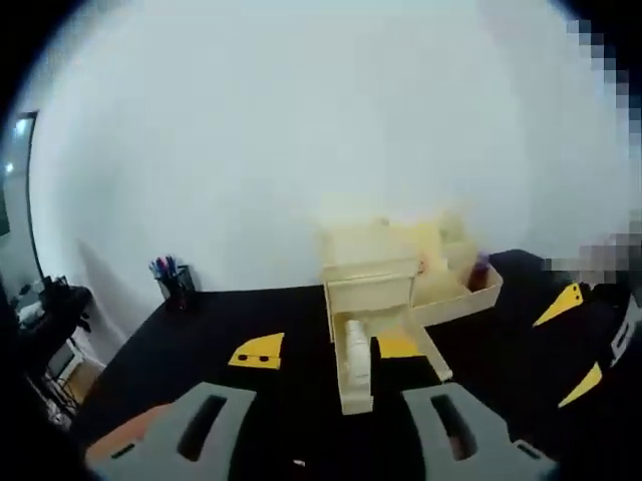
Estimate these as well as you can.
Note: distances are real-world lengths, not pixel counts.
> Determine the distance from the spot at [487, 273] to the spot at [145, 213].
83.7 centimetres.
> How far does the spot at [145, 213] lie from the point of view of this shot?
43.1 centimetres.
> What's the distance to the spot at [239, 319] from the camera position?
39.9 centimetres.
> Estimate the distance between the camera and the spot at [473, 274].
34.3 centimetres.
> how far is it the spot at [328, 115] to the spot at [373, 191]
19.4 centimetres.
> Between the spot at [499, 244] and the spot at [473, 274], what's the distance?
33.7 centimetres.
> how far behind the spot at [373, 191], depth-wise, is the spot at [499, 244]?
7.4 centimetres.
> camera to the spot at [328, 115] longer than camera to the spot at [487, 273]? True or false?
True.
